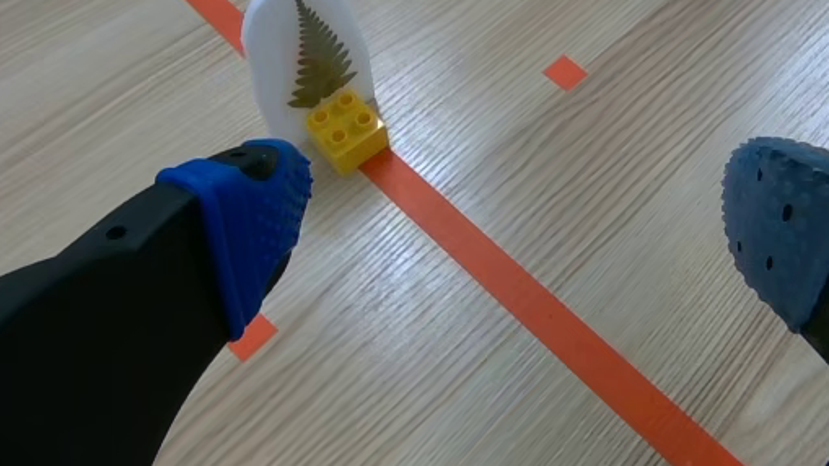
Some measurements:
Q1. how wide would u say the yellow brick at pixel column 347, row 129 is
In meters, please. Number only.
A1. 0.034

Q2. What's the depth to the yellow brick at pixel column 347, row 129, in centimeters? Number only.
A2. 33.1

